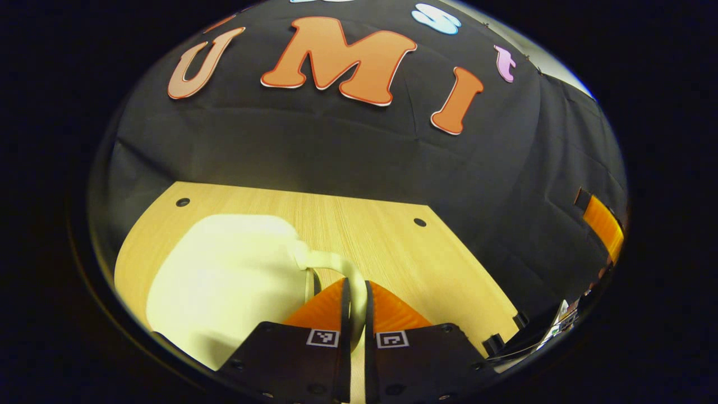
At what distance from the camera does pixel x=385, y=275 appear (cm)? Roughly is fine. -> Its depth is about 42 centimeters.
the depth at the light wooden table at x=381, y=236 (cm)? Roughly is fine. -> It's about 56 centimeters away.
Which is at less depth: pixel x=509, y=163 or pixel x=387, y=328? -> That would be pixel x=387, y=328.
Between pixel x=373, y=328 and pixel x=406, y=237, which is nearer the lens? -> Pixel x=373, y=328 sits closer.
How far away does pixel x=375, y=143 sit from the point where this was shot (cm)? Roughly is fine. -> The camera is 56 centimeters from pixel x=375, y=143.
Camera-to-pixel x=288, y=202 range (cm)? Roughly is fine. -> 60 centimeters or so.
